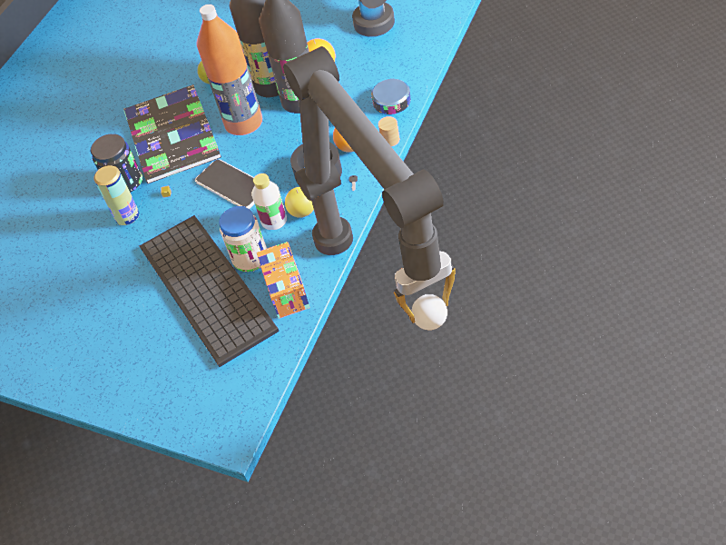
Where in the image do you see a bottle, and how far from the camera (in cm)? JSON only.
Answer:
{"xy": [228, 74], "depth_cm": 202.5}

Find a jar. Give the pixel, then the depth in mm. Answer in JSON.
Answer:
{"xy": [241, 237], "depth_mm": 1842}

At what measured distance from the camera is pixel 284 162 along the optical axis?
2.10 m

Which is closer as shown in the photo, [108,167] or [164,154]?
[108,167]

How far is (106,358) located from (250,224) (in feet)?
1.23

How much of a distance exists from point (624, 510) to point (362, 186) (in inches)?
38.68

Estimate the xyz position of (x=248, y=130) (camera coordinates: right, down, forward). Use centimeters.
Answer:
(-25.4, -31.5, 215.7)

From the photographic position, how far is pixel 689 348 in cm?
249.8

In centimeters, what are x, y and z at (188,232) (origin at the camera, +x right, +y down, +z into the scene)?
(-35.7, -8.1, 198.9)

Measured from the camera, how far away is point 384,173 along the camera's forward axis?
136.8 centimetres

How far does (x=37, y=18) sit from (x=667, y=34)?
197.5cm

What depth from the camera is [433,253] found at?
142.1 centimetres

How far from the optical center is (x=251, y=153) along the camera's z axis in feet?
6.98

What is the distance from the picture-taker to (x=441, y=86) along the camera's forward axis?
320.5 centimetres

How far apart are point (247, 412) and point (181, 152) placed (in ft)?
2.24

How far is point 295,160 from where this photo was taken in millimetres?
2028

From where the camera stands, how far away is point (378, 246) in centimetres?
283.7

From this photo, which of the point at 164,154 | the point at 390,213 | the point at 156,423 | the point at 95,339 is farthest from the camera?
the point at 164,154

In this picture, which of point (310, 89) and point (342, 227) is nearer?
point (310, 89)
